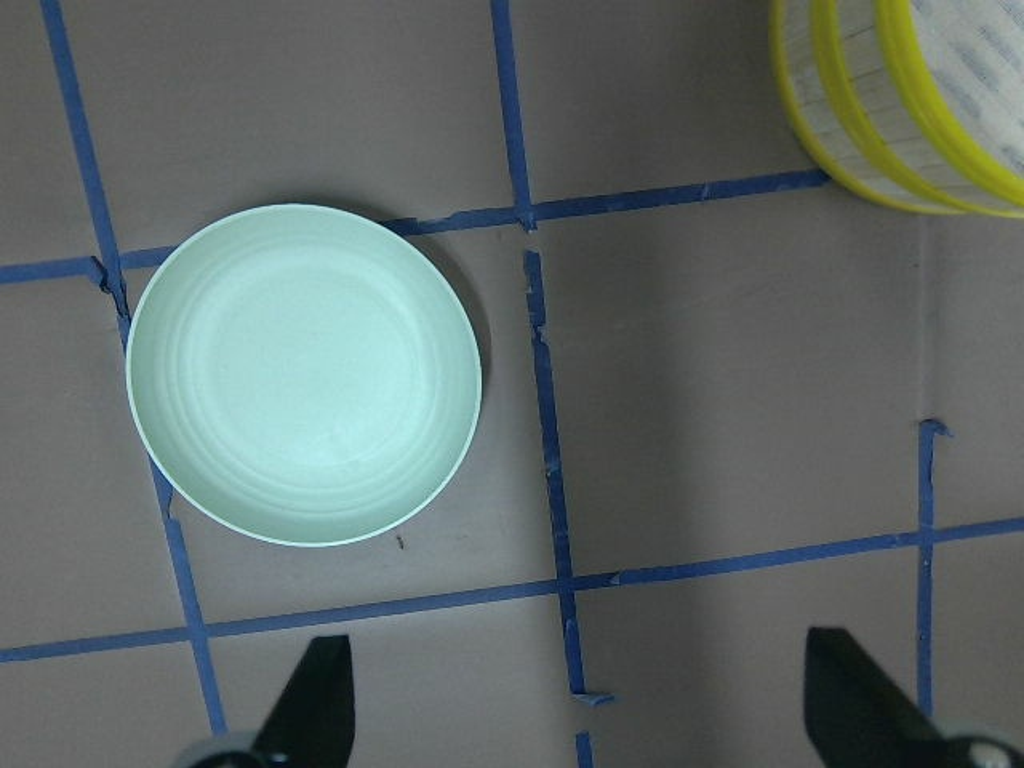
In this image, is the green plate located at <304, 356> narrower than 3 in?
No.
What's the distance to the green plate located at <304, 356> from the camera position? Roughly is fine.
The depth is 44 cm.
